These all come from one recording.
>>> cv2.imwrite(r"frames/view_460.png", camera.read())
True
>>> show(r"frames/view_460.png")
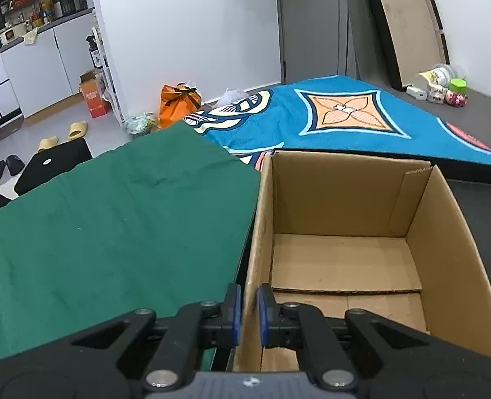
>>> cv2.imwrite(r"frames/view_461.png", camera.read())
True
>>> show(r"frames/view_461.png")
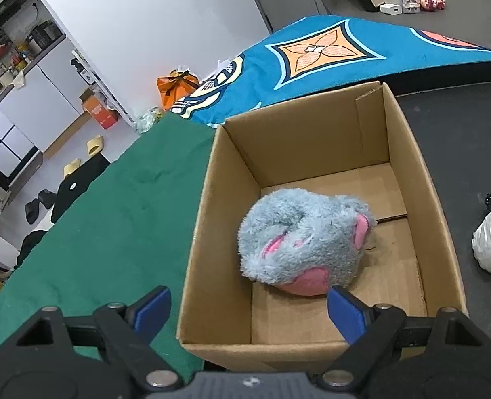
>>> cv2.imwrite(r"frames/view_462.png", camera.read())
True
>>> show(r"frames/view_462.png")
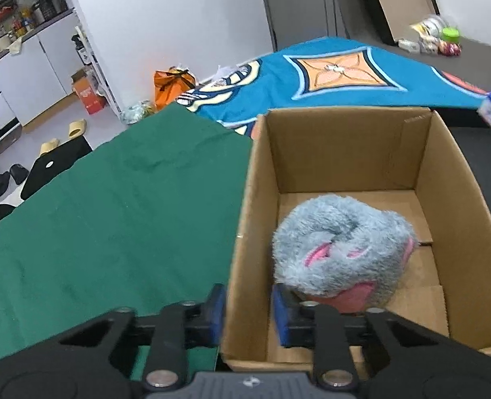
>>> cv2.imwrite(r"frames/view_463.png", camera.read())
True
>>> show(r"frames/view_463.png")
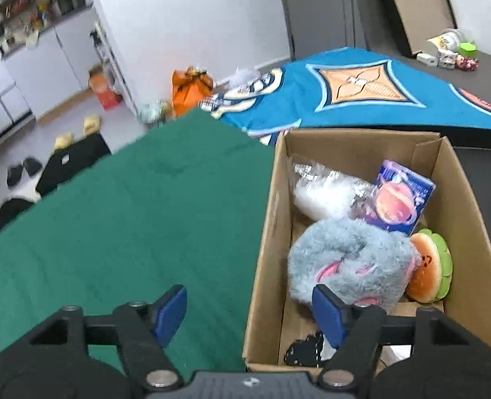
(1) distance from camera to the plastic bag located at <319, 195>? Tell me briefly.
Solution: Roughly 25.5 cm.
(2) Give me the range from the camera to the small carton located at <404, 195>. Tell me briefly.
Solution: Maybe 22.5 cm.
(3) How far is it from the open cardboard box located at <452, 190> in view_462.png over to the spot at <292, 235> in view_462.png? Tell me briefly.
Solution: Looks like 12.6 cm.
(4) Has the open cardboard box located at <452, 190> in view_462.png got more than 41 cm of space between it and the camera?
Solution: nope
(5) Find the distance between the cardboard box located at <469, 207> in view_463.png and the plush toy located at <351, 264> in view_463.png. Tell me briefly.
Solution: Around 10.0 cm, point to point.
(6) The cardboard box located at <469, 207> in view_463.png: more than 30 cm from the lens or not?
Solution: nope
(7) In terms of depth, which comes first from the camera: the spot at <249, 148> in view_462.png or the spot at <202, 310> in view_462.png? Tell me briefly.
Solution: The spot at <202, 310> in view_462.png, I think.
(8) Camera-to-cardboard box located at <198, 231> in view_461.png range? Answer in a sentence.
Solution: The cardboard box located at <198, 231> in view_461.png sits about 19.8 cm away.
